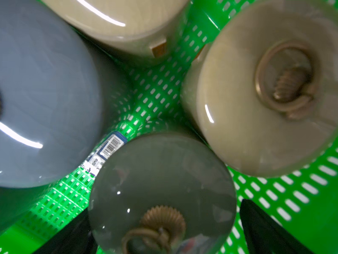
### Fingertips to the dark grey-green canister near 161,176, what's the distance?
4.6 centimeters

